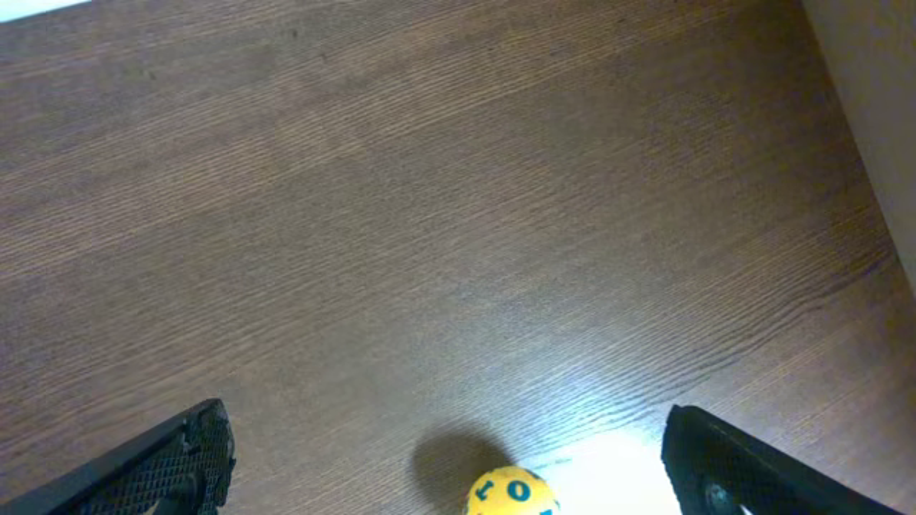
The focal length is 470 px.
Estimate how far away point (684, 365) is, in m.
0.379
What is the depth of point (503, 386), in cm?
34.2
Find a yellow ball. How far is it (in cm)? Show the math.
Location: (510, 492)
Edges: (471, 490), (550, 490)
Size in the image = 550 - 471 = 79 px
Physical size ≈ 4.9 cm
Distance from the camera = focal length × physical size / size in the image = 470 × 4.9 / 79 = 29.2 cm
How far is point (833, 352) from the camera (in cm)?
41.6
